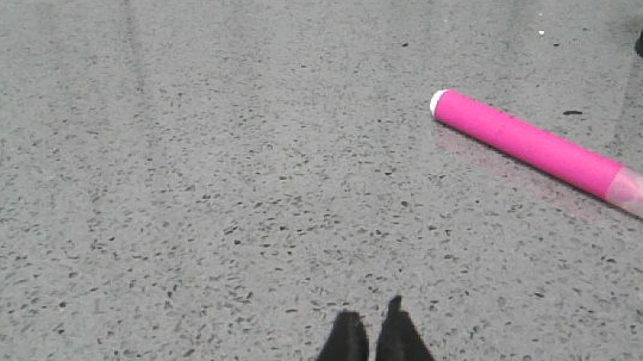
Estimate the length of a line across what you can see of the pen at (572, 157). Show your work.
Physical size ~ 1.5 cm
Endpoints: (563, 179), (578, 145)
Size in the image = sqrt((578 - 563)**2 + (179 - 145)**2) = 37 px
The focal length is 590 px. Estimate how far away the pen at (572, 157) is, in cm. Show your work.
Depth = focal length * physical size / size in the image = 590 * 1.5 / 37 = 23.9 cm
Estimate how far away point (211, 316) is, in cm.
18.4
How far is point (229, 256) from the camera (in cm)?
20.7
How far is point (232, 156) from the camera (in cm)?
26.2
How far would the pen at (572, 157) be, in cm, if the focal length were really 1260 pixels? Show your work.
Depth = focal length * physical size / size in the image = 1260 * 1.5 / 37 = 51.1 cm
